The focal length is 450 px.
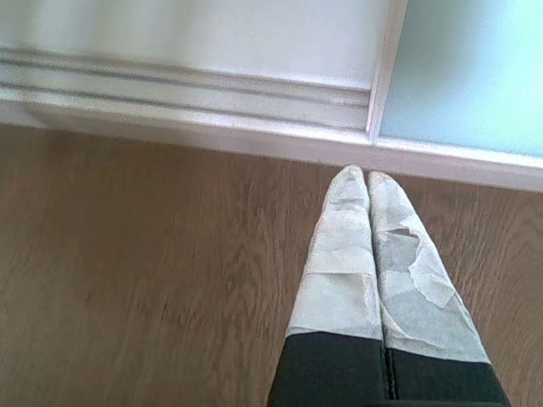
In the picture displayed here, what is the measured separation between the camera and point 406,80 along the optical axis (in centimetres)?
50.4

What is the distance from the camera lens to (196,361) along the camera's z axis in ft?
2.136

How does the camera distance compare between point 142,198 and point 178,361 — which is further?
point 142,198

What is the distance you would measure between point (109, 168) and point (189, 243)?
189 mm

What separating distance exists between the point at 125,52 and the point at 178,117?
151 millimetres

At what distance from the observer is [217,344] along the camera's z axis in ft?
2.150

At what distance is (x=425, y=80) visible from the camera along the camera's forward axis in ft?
1.628

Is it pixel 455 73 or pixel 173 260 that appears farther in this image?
pixel 173 260

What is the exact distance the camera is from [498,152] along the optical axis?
24.24 inches

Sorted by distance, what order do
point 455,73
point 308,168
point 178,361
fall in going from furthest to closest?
point 308,168 → point 178,361 → point 455,73

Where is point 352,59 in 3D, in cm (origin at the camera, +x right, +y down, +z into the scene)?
(12.8, -22.5, 69.4)

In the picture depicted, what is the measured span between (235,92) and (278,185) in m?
0.157

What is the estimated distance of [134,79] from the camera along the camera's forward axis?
728 mm

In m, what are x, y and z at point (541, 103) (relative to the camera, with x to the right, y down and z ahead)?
(0.315, -0.118, 0.490)

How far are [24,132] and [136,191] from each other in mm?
229

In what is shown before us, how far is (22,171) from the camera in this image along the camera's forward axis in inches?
30.69

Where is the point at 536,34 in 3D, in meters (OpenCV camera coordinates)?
(0.250, -0.160, 0.397)

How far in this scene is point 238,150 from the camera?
29.25 inches

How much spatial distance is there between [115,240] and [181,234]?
0.103m

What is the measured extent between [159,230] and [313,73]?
0.341m

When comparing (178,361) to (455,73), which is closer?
(455,73)

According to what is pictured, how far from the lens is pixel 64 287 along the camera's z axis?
708 millimetres

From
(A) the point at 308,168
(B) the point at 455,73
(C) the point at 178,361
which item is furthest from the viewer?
(A) the point at 308,168
